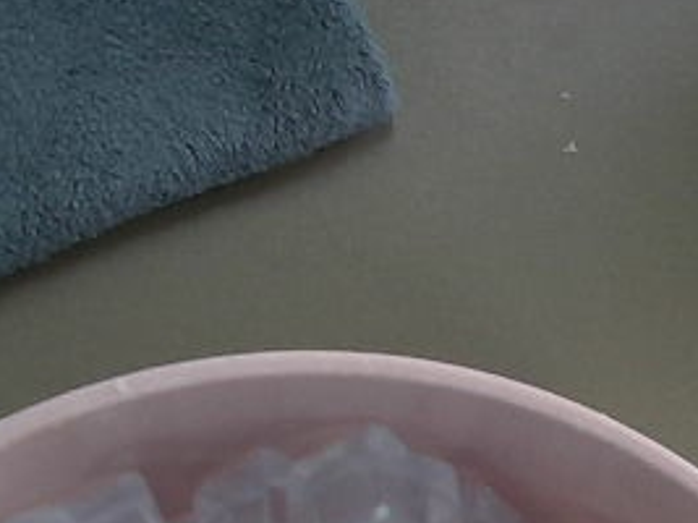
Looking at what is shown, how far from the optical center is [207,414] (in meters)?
0.183

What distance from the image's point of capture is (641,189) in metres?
0.288

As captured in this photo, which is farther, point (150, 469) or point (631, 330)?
point (631, 330)

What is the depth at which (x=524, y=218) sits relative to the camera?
0.286m

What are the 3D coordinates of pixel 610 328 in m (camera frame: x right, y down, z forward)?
(0.061, 0.015, 0.280)

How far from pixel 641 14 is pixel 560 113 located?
3.3 centimetres

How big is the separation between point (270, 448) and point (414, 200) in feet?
0.356

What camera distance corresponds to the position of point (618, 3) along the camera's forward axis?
300mm

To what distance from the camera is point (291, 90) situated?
27.7 centimetres

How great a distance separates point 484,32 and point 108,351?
0.383 ft

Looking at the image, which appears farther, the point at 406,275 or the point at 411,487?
the point at 406,275

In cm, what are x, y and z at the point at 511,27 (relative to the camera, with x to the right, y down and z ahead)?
(3.9, -5.6, 29.8)

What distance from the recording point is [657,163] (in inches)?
11.42

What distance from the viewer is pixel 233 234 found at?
0.931 ft

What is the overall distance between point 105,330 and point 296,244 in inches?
1.86

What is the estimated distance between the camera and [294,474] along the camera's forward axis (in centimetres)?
19.4

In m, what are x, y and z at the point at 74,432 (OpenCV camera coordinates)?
(-0.040, 0.025, 0.178)

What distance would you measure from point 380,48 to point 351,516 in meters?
0.124

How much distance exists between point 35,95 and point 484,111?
4.02 inches

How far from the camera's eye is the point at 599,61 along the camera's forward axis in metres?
0.296

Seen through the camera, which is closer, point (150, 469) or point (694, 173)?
point (150, 469)
